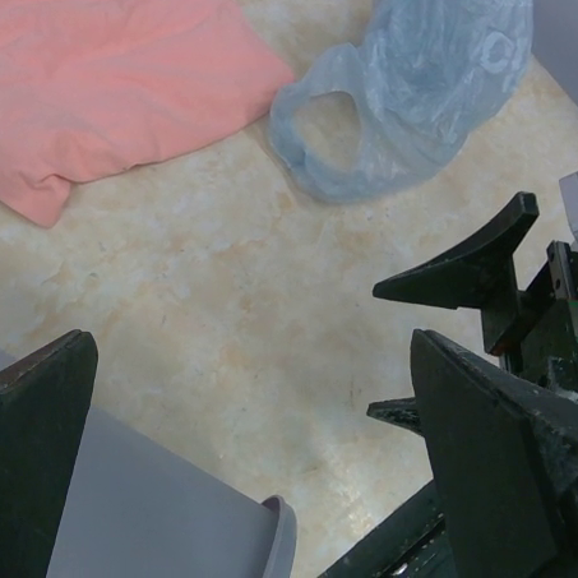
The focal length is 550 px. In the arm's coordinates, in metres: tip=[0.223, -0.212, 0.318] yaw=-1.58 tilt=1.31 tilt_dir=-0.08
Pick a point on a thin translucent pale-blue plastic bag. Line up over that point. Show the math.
Thin translucent pale-blue plastic bag: at (431, 73)
Going straight down, the gripper lands at: (159, 461)
Error right in the picture: about 0.213 m
Error up in the picture: about 0.327 m
Picture right, in the arm's axes = (cos(yaw), sin(yaw)) = (cos(-1.58), sin(-1.58)) = (-0.009, -1.000)
Picture up, in the arm's axes = (-sin(yaw), cos(yaw)) = (1.000, -0.009)
Move = error right * picture right + error up * picture up = 0.213 * (-0.009, -1.000) + 0.327 * (1.000, -0.009) = (0.325, -0.216) m
New position = tip + move = (0.223, -0.212) + (0.325, -0.216) = (0.548, -0.428) m
Distance to move = sqrt(0.325^2 + (-0.216)^2) = 0.390 m
Already lined up (within 0.02 m)? 0.390 >= 0.02, so no
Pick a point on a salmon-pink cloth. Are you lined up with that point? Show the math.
Salmon-pink cloth: at (86, 68)
Going straight down, the gripper lands at: (159, 461)
Error right in the picture: about -0.094 m
Error up in the picture: about 0.343 m
Picture right, in the arm's axes = (cos(yaw), sin(yaw)) = (cos(-1.58), sin(-1.58)) = (-0.009, -1.000)
Picture up, in the arm's axes = (-sin(yaw), cos(yaw)) = (1.000, -0.009)
Move = error right * picture right + error up * picture up = -0.094 * (-0.009, -1.000) + 0.343 * (1.000, -0.009) = (0.344, 0.091) m
New position = tip + move = (0.223, -0.212) + (0.344, 0.091) = (0.567, -0.121) m
Distance to move = sqrt(0.344^2 + 0.091^2) = 0.356 m
Lined up (within 0.02 m)? 0.356 >= 0.02, so no
